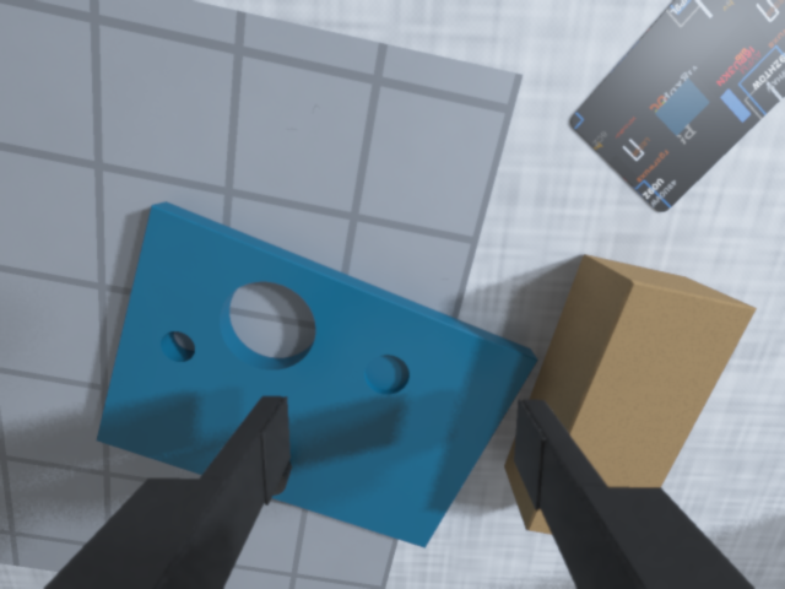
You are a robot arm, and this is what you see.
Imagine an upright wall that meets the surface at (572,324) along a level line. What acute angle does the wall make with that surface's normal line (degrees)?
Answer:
90
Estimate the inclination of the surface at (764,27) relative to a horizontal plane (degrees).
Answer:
0
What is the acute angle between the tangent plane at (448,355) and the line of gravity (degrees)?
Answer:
90
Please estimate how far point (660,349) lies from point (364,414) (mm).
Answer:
115
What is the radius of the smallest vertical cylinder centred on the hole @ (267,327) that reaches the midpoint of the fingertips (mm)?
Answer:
59
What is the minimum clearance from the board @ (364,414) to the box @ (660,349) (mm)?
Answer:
7
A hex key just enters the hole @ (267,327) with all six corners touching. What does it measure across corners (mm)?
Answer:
39
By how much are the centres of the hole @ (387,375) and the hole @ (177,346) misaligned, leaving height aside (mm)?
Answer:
87
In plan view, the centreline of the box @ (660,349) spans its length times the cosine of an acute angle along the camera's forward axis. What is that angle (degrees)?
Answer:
11
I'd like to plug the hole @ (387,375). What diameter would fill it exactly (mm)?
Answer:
19
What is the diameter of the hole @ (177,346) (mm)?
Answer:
14
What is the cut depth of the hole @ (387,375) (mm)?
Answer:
4
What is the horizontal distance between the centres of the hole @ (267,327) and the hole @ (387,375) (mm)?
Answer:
53
